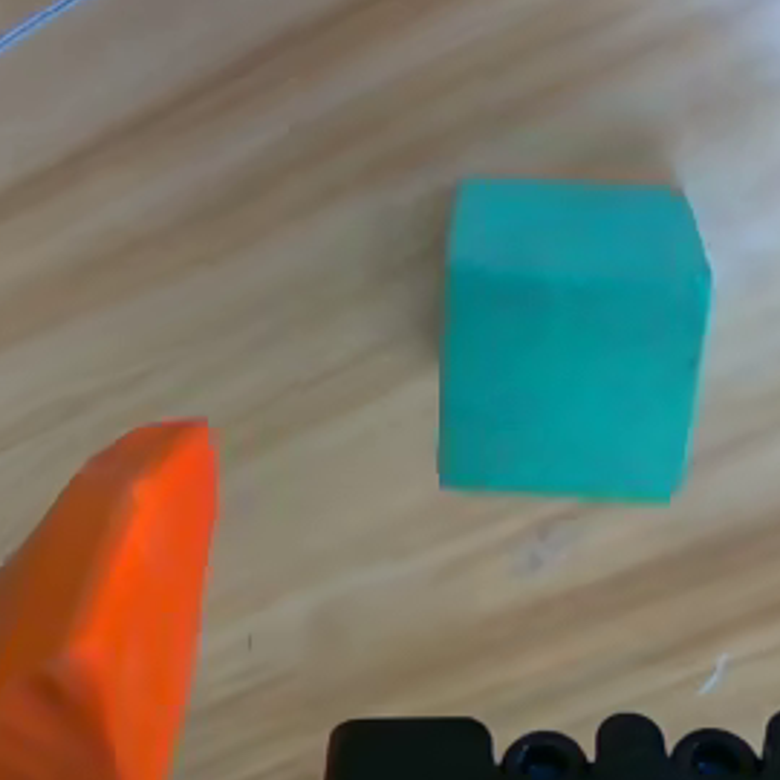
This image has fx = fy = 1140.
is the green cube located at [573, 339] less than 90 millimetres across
Yes
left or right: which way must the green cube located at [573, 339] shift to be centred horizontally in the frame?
Left
